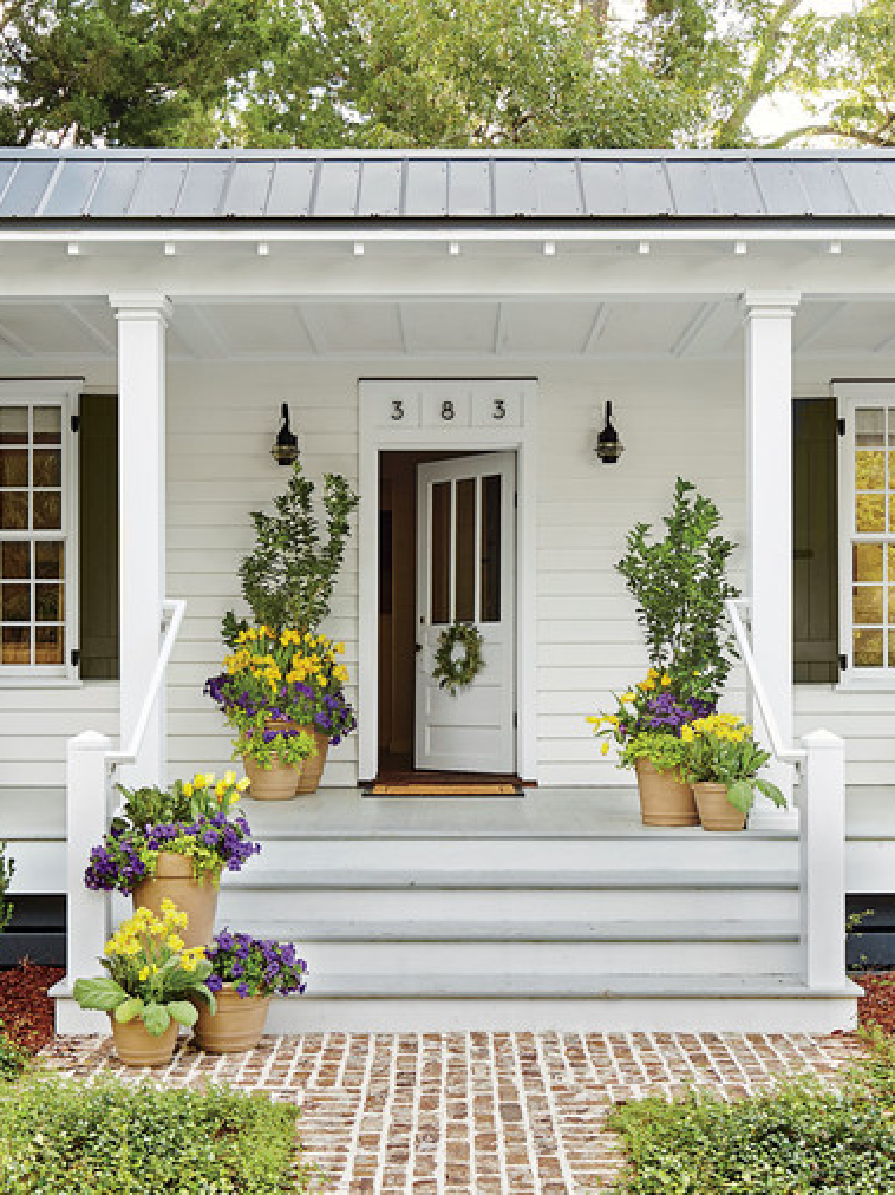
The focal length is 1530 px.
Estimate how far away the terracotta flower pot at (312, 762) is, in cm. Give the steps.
Endpoints: (320, 731), (302, 795)
True size ≈ 33.6 cm
Size in pixels = sqrt((320 - 302)^2 + (795 - 731)^2) = 66 px
Distance from the camera = focal length * true size / size in pixels = 1530 * 33.6 / 66 = 778.9 cm
